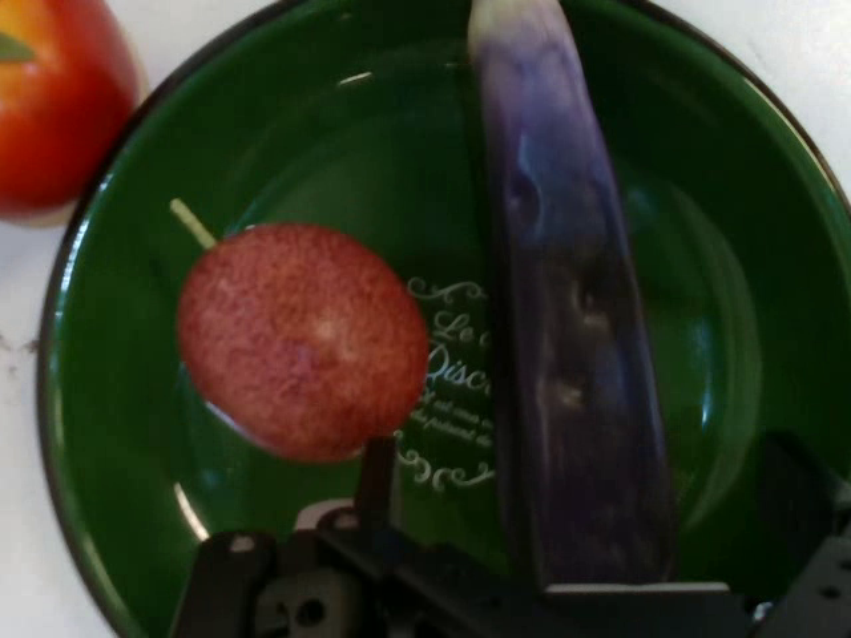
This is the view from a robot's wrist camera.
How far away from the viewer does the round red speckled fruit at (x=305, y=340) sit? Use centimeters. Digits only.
19.3
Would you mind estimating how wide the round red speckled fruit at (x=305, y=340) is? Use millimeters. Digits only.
66
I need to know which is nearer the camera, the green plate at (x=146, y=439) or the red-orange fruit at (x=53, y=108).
red-orange fruit
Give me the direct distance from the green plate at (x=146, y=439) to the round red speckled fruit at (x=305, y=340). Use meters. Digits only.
0.078
